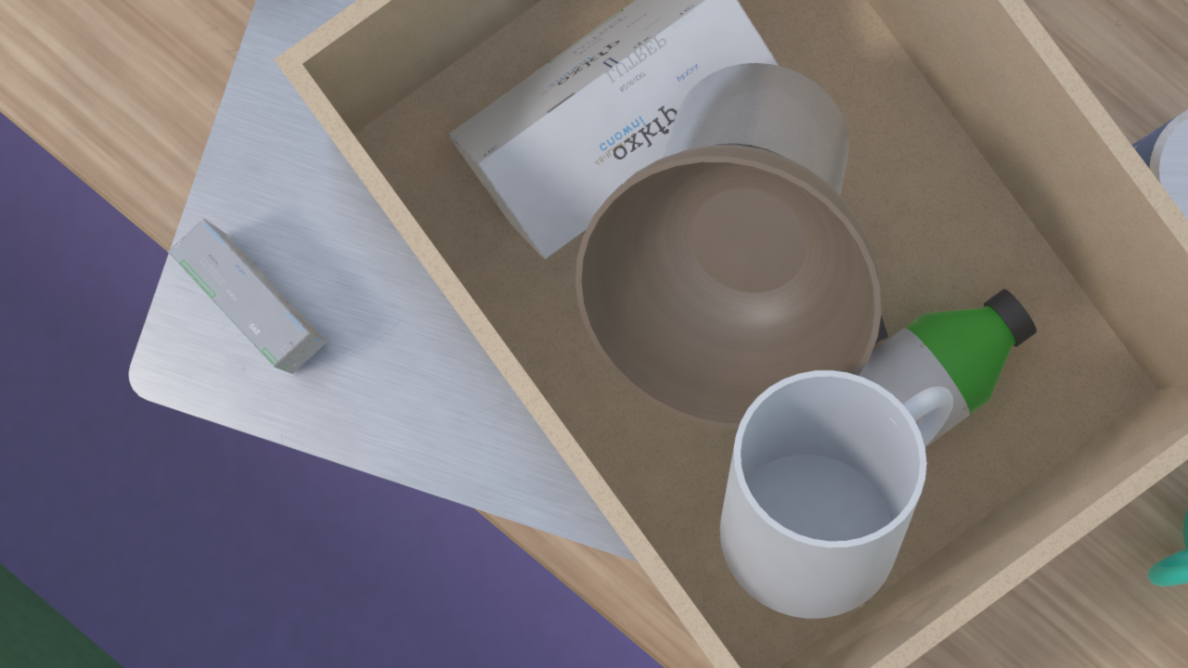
How much farther than the spot at (946,332) is the spot at (248,642) from the camera, in cm?
Answer: Approximately 82.6 centimetres
How much farther than the mug located at (825,489) is the spot at (231,436) from the camera, in cm?
Answer: Approximately 93.6 centimetres
What's the length of the vector from the mug located at (825,489) to the box located at (600,112), in cm?
Answer: Approximately 22.9 centimetres
